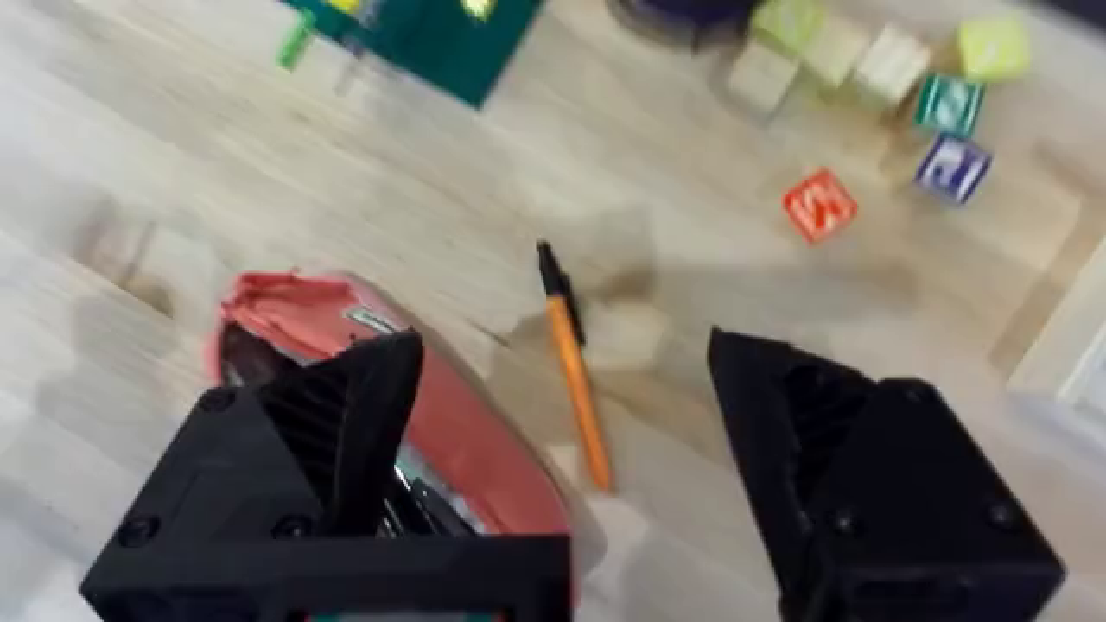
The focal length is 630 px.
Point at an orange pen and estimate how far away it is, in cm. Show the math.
Position in the image: (574, 374)
Edge pixels: (547, 242), (600, 489)
Size in the image = sqrt((600 - 547)^2 + (489 - 242)^2) = 253 px
Real size ≈ 14.2 cm
Distance from the camera = focal length * real size / size in the image = 630 * 14.2 / 253 = 35.4 cm
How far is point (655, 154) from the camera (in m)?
0.364
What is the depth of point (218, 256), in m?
0.381
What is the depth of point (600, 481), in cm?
35.1
